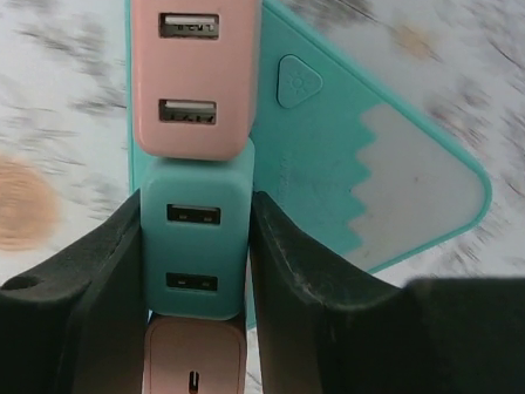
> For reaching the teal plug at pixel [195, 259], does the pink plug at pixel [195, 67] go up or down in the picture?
down
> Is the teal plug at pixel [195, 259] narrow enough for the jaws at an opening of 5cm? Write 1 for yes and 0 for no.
1
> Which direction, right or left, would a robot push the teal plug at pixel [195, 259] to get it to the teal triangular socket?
right
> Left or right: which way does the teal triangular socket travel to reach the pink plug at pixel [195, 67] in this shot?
left
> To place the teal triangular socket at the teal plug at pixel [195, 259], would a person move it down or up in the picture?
down
